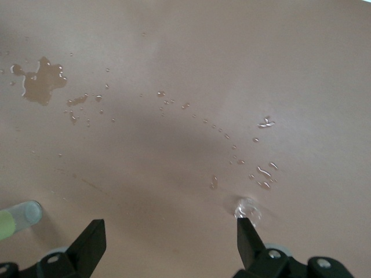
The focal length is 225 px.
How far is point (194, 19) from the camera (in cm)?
52.4
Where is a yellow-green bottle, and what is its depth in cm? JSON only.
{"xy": [17, 217], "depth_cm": 59.5}
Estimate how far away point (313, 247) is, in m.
0.490
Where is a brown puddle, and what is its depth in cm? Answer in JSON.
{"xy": [42, 81], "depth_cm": 63.8}
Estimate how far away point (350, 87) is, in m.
0.456
